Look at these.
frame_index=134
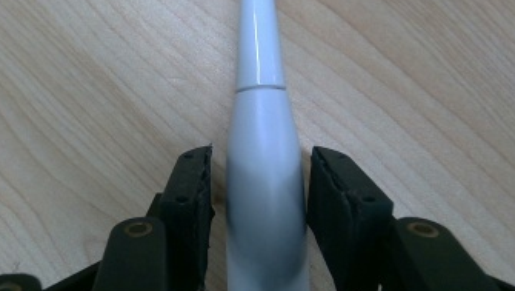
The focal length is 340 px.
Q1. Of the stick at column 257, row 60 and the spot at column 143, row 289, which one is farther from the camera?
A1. stick at column 257, row 60

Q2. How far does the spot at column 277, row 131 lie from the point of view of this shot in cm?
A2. 8.5

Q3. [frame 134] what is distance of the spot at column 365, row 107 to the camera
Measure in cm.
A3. 12.0

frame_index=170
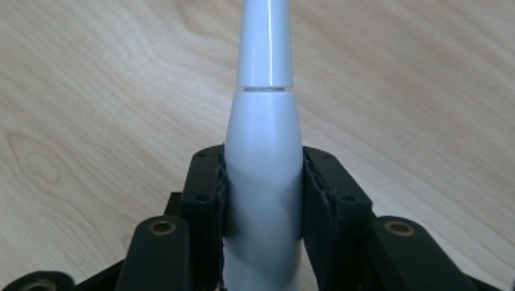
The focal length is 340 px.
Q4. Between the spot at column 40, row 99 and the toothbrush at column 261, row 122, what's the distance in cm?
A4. 17.5

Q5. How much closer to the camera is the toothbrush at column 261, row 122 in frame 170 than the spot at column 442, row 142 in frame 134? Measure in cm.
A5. 3.4

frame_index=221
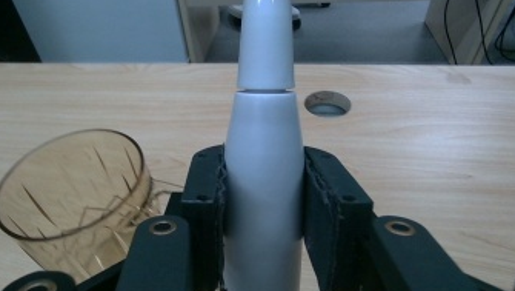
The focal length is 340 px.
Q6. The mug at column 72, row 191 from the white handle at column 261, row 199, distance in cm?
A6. 16.9

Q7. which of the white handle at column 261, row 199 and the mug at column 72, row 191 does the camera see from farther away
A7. mug

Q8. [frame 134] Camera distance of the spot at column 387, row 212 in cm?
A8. 6.9

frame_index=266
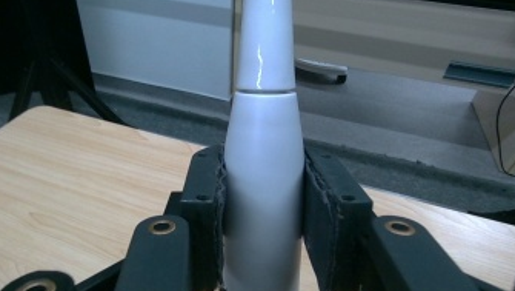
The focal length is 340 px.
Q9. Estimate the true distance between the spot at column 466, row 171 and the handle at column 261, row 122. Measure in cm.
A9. 154.8

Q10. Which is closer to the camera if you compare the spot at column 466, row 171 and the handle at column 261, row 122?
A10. handle at column 261, row 122

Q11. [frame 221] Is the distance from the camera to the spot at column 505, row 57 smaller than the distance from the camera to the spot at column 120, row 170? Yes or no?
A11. no

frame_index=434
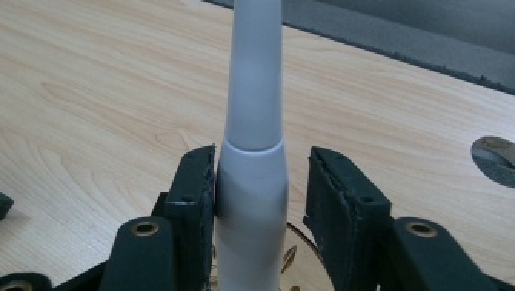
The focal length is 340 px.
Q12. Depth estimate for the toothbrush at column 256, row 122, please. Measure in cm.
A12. 8.3

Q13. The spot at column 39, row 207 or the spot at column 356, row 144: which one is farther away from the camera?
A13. spot at column 356, row 144

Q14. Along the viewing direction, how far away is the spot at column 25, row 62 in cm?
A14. 30.2

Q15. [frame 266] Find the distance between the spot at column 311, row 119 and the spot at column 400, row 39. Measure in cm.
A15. 50.7

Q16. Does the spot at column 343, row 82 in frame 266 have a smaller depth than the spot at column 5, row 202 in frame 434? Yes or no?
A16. no

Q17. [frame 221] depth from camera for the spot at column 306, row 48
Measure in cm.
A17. 165.8

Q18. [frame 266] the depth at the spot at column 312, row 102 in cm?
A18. 168.7

